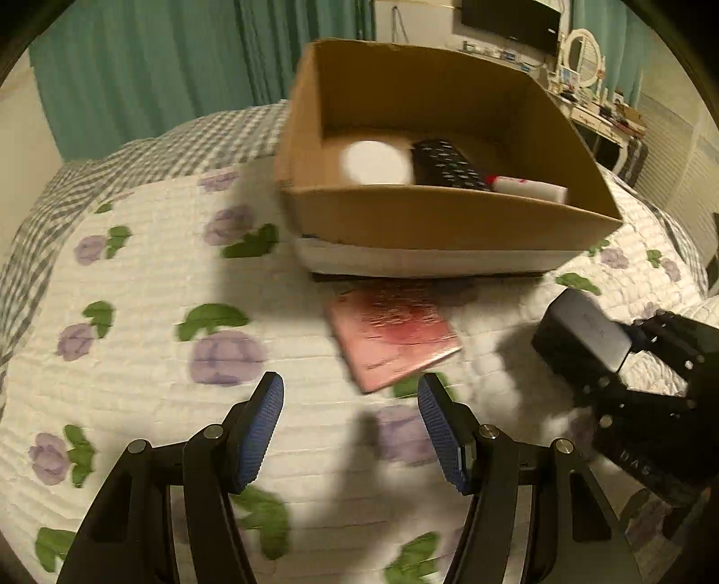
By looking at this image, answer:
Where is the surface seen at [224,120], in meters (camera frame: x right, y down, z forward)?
(-0.205, -0.306, 0.345)

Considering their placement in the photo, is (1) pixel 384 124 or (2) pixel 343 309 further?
(1) pixel 384 124

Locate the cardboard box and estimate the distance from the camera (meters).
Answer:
(449, 220), 0.121 meters

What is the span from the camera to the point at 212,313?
0.567 ft

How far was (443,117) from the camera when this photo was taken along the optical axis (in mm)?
232

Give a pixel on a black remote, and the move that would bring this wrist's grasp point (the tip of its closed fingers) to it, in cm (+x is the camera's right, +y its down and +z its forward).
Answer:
[444,165], offset (8.3, -15.6, 7.6)

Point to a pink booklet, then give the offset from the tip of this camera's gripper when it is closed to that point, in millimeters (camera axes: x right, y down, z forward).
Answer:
(391, 332), offset (27, -19, 40)

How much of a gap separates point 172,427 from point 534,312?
0.263 m

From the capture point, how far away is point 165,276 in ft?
0.607

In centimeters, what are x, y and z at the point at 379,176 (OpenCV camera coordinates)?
(1.4, -5.9, 11.4)

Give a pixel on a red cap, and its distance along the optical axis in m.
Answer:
[491, 180], 0.201 m

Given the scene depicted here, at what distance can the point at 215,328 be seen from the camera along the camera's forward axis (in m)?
0.168

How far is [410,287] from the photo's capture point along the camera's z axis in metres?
0.186

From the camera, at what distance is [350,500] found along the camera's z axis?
0.395 feet

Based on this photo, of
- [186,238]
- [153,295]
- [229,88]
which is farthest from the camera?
[229,88]

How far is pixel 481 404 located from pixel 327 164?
23.7cm

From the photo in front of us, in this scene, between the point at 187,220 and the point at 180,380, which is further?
the point at 187,220

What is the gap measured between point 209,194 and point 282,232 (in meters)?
0.102

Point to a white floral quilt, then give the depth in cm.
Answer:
[134, 324], 16.0 cm

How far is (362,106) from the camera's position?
0.734 ft

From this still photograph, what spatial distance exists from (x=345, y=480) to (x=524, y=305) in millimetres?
177

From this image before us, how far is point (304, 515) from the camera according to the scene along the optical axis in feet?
0.372
